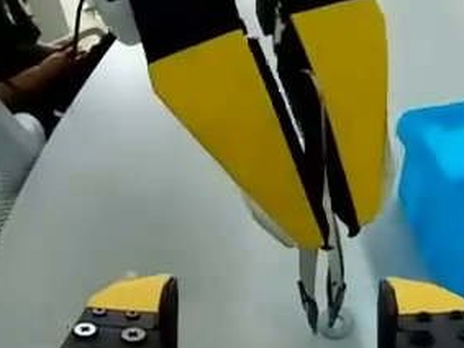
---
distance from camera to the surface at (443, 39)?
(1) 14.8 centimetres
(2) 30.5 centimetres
2
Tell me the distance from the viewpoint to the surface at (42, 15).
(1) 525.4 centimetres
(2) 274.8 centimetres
2
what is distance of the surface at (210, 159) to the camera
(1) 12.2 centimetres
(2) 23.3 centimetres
2
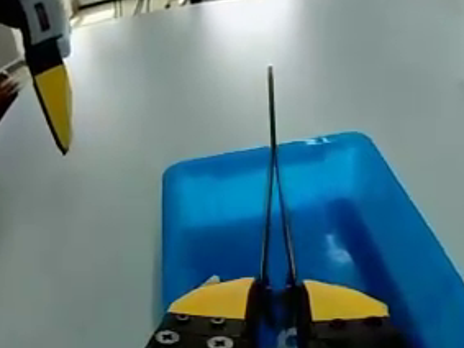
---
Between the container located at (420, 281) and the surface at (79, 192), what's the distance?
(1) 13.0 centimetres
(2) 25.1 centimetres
2
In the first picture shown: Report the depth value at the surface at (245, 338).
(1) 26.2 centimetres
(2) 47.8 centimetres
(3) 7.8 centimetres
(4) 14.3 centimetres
4
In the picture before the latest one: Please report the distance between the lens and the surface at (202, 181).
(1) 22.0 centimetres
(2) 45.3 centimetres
1
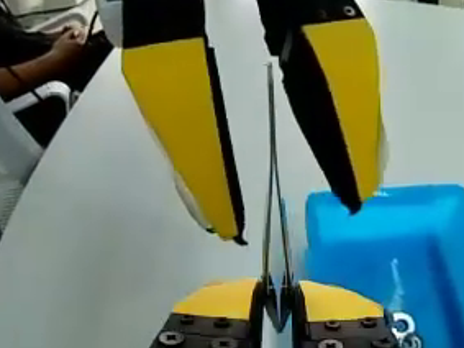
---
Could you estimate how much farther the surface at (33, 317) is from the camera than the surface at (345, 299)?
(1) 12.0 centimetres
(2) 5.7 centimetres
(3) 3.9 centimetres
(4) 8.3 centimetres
1
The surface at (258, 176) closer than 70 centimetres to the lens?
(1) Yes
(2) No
1
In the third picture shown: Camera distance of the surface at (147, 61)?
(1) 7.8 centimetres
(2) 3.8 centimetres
1
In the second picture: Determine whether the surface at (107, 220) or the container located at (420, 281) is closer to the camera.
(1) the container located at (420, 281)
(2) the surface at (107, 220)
1
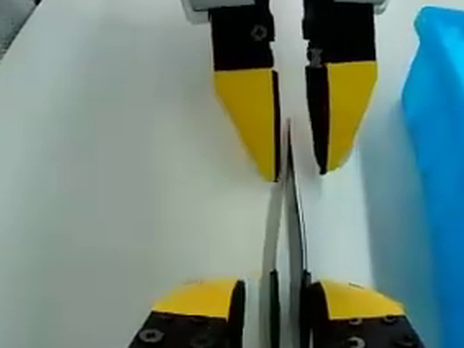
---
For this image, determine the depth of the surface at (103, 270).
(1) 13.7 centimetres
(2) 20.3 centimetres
1
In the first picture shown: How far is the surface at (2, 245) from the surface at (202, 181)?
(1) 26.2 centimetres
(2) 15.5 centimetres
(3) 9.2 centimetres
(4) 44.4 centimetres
2
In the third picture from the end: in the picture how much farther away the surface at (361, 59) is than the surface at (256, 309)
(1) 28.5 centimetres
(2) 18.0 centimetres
1
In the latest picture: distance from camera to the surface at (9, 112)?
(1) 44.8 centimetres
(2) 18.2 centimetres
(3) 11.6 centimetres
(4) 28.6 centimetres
2
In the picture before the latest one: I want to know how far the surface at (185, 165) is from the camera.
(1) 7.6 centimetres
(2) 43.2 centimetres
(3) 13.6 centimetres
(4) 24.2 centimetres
1
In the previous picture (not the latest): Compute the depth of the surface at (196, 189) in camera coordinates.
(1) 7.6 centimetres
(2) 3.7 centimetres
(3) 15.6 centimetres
1
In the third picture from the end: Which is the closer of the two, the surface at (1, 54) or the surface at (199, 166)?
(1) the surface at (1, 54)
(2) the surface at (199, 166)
2
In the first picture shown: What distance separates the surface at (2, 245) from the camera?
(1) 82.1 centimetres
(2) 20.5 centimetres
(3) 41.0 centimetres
2
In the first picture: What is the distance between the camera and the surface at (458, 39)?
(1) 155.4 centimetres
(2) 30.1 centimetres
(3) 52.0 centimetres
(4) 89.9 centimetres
2
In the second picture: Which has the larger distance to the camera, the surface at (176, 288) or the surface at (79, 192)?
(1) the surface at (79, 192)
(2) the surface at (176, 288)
1
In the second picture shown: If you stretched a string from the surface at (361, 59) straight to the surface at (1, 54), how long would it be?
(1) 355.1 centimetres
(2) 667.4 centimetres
1
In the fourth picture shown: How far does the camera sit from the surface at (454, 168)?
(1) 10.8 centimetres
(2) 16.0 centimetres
1
